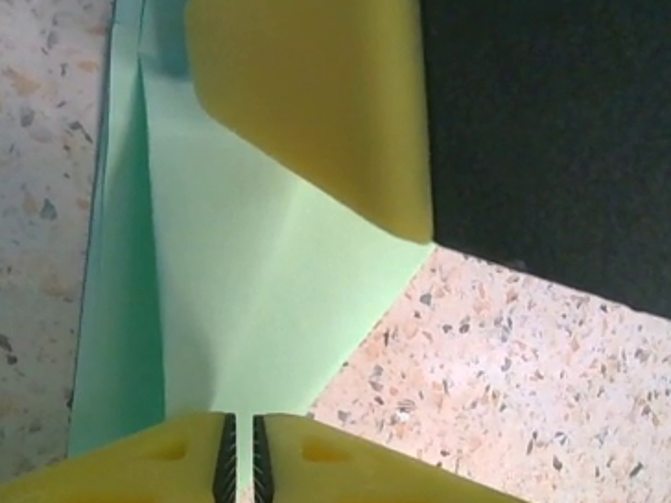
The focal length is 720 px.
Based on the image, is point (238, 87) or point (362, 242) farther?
point (362, 242)

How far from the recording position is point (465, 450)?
14.9 cm

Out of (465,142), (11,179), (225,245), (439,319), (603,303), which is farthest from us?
(603,303)

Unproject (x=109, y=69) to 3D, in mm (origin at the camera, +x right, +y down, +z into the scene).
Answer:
(-30, -24, 92)

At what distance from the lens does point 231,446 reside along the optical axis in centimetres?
8.2

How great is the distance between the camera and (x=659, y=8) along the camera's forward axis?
0.174 feet

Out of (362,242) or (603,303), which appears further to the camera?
(603,303)

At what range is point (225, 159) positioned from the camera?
10.5 cm

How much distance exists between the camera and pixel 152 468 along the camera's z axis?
7.3cm

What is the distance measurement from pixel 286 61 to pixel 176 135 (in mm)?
31

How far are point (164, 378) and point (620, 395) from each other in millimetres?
123

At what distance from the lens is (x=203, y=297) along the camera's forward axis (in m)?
0.11

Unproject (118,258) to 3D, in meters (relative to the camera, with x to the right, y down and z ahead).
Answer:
(-0.030, 0.001, 0.096)

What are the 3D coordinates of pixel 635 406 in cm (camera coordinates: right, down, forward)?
(7.2, 3.7, 19.0)

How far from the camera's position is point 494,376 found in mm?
153

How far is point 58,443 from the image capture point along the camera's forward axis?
0.09m

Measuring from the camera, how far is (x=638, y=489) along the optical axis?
7.68 inches

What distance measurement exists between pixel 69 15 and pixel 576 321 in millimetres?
128

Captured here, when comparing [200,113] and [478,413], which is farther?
[478,413]

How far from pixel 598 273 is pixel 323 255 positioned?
60 millimetres

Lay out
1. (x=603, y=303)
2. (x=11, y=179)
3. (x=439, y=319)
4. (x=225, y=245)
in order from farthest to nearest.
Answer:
(x=603, y=303)
(x=439, y=319)
(x=225, y=245)
(x=11, y=179)

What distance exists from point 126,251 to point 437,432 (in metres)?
0.07
